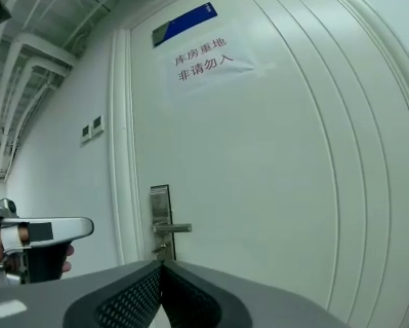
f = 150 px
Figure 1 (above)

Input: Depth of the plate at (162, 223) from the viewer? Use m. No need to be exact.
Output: 0.45 meters.
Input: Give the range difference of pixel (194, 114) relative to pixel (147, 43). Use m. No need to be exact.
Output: -0.12 meters.
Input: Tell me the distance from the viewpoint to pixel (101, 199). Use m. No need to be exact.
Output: 0.56 meters.
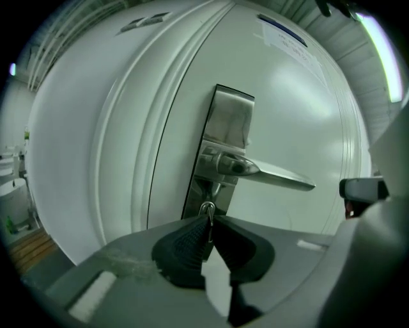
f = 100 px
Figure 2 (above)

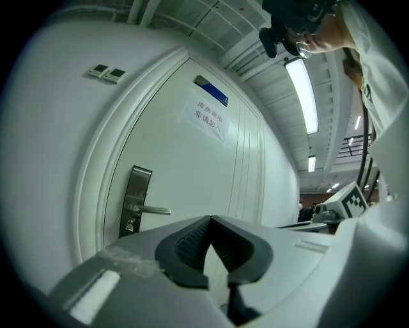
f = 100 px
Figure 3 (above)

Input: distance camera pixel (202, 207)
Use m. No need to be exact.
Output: 0.46 meters.
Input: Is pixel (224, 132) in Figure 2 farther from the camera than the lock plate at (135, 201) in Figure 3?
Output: No.
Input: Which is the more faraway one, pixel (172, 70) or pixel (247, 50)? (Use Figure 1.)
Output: Pixel (172, 70).
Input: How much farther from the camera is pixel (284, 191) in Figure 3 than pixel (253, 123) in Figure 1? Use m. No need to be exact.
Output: 0.77 meters.
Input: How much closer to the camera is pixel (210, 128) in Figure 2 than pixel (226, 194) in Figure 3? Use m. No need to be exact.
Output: 0.42 meters.
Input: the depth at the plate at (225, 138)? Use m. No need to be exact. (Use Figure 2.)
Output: 0.14 meters.
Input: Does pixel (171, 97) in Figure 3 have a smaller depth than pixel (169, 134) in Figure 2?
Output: No.
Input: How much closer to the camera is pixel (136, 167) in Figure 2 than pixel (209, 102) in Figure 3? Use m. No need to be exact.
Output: 0.45 meters.
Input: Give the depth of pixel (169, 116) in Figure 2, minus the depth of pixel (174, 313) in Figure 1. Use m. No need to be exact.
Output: 0.06 meters.
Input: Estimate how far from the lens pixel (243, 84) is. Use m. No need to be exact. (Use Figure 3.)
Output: 0.95 meters.
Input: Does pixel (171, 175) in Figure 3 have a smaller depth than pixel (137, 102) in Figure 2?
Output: No.
